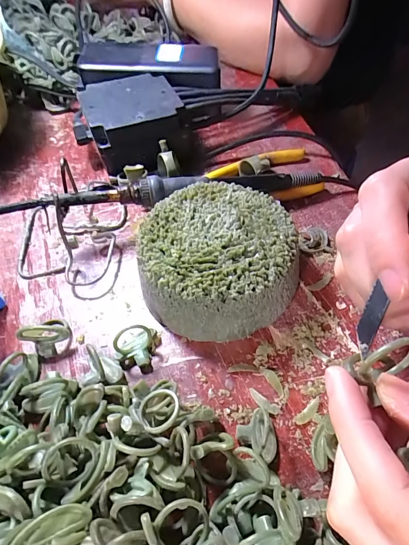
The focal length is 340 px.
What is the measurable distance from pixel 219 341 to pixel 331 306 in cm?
8.2

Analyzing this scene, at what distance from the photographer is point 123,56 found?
350 mm

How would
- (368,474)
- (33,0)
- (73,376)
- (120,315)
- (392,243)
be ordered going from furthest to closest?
(33,0), (120,315), (73,376), (392,243), (368,474)

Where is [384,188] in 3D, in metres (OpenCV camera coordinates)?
(0.067, -0.031, 0.122)

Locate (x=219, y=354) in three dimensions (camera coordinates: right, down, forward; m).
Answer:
(0.011, 0.053, 0.210)

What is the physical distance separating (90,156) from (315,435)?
317mm

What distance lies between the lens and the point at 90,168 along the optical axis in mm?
341

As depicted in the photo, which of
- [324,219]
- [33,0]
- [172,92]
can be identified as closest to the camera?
[324,219]

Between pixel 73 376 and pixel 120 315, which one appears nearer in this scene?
pixel 73 376

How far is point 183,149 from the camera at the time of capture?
0.318 meters

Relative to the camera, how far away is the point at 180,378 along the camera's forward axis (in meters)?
0.203

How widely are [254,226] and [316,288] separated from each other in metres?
0.065

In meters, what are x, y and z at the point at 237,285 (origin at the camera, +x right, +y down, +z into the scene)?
(0.020, 0.008, 0.191)

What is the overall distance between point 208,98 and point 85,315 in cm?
22.3

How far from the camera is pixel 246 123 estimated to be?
37.2 cm

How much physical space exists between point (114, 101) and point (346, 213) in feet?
0.704

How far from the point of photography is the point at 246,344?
21.3cm

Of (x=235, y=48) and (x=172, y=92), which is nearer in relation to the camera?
(x=172, y=92)

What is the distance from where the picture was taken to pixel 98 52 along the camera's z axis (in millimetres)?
357

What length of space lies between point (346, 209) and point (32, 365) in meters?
0.261

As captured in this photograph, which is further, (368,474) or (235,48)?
(235,48)

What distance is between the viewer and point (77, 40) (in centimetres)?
43.9

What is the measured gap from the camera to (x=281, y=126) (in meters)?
0.372
